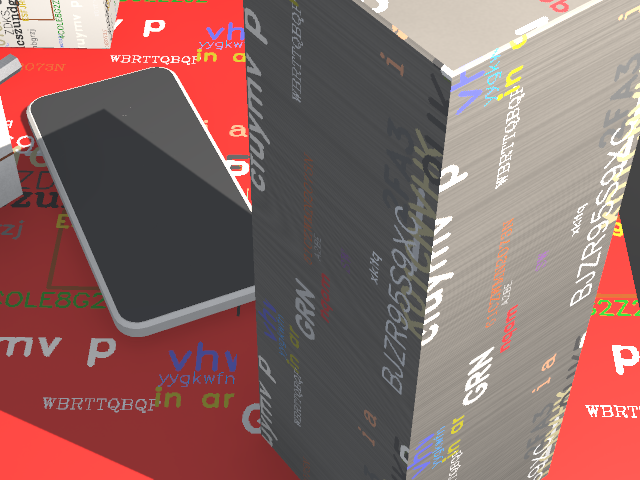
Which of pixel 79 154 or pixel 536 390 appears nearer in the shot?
pixel 536 390

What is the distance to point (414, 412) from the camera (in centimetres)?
33.5

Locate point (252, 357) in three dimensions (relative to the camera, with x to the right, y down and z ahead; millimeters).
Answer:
(-26, 45, 472)

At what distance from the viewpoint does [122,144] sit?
1.770 ft

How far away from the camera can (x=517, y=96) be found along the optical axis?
270mm

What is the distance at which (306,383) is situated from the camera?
38.8 cm

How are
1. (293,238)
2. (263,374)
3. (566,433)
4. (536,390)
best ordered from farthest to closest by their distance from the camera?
(566,433), (263,374), (536,390), (293,238)

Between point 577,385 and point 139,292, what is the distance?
0.561 ft

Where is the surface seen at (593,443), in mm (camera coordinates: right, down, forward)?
(99, 73, 447)

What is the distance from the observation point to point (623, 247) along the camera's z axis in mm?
513

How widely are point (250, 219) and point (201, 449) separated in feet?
0.35

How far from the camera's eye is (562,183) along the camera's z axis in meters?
0.31

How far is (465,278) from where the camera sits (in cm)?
30.6

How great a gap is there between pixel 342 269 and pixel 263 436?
5.27 inches

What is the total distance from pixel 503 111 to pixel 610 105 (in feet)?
0.14

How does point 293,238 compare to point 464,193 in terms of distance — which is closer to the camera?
point 464,193

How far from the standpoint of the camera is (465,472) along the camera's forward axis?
386mm

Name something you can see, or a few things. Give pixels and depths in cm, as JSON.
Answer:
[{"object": "phone", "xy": [148, 199], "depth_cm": 51.7}]
